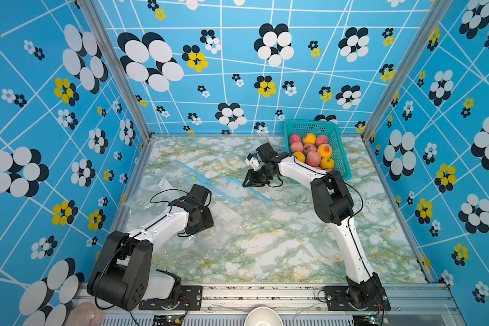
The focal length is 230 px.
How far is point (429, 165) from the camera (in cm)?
85.4
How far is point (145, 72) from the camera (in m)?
0.989
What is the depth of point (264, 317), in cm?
69.1
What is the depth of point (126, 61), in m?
0.945
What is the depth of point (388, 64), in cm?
95.9
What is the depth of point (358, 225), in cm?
91.2
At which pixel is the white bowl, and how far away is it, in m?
(261, 319), 0.691 m
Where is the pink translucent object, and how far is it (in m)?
(84, 317), 0.713 m
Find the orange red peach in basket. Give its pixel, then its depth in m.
(325, 150), 1.078 m
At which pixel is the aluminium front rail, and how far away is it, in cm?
(226, 308), 73.7 cm
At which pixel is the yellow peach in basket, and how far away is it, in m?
(310, 138), 1.139 m
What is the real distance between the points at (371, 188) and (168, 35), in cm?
106.0
